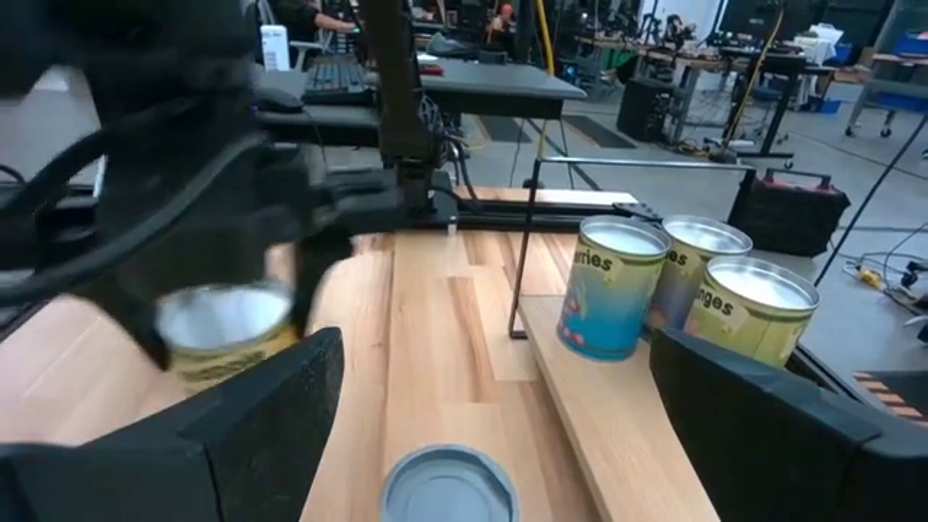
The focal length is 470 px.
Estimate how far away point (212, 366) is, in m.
0.231
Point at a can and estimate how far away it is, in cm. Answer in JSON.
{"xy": [624, 247], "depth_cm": 34.1}
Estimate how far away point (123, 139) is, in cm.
17.5
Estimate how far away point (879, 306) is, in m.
2.197
